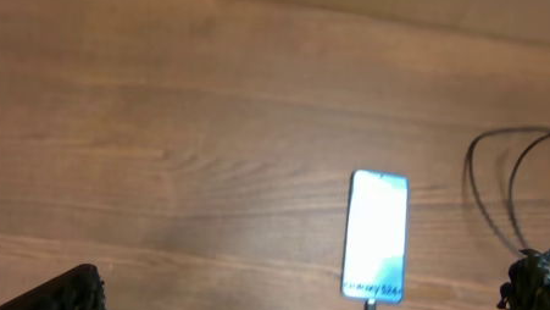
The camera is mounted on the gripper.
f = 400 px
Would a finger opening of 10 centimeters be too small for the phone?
No
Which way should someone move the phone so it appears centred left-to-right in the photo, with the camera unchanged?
Left
